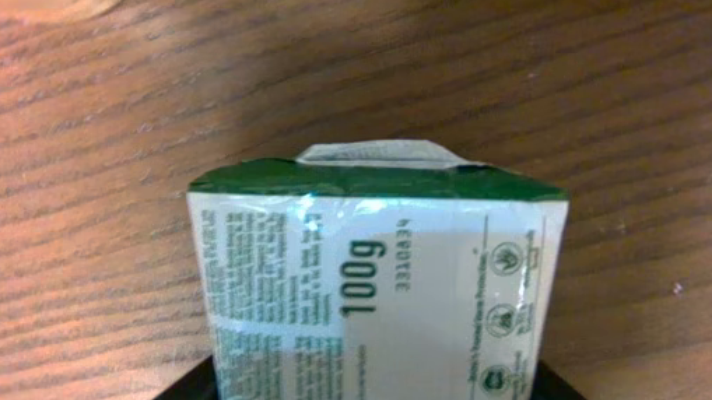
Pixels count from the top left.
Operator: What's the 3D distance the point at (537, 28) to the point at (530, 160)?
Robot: About 1.0 inches
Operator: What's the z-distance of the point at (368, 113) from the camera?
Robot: About 3.5 inches
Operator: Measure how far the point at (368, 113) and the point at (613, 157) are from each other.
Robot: About 1.9 inches
